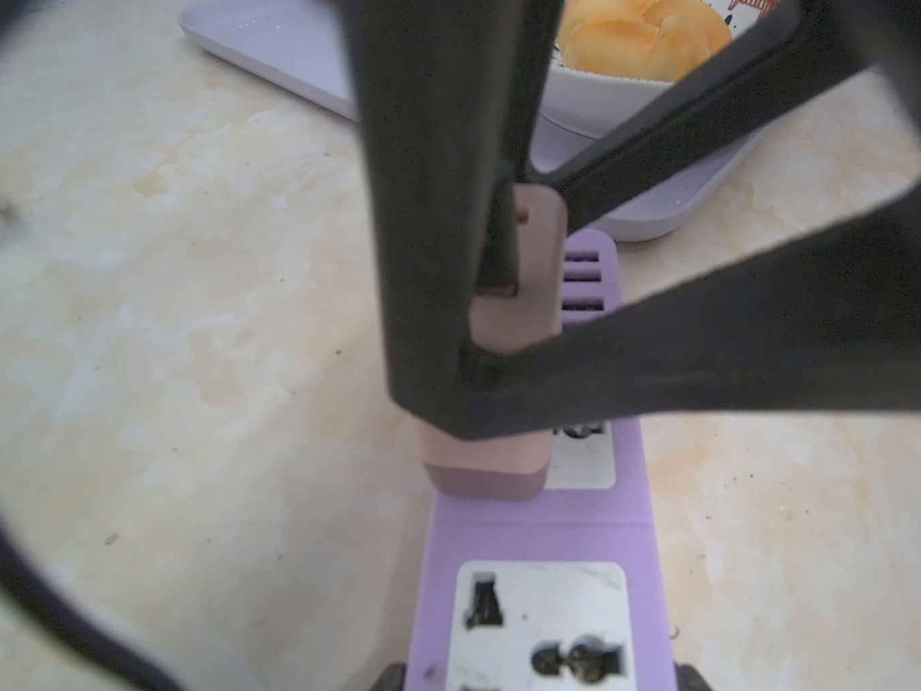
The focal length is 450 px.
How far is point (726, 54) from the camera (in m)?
0.073
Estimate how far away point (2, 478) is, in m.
0.122
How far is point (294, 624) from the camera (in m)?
0.106
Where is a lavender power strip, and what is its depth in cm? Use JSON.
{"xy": [571, 525], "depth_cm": 8.9}
